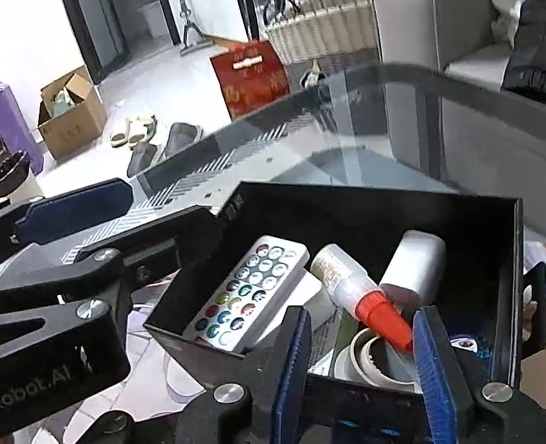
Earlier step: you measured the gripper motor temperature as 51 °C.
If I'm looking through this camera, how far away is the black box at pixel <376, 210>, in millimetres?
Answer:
Approx. 228 mm
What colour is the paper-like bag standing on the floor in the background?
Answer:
The bag is red.
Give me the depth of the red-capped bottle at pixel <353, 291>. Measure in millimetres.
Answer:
Approx. 204 mm
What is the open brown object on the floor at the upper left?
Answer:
A cardboard box.
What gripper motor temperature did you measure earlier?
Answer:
51 °C.
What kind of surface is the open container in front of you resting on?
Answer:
It is resting on a transparent, glass-like table top.
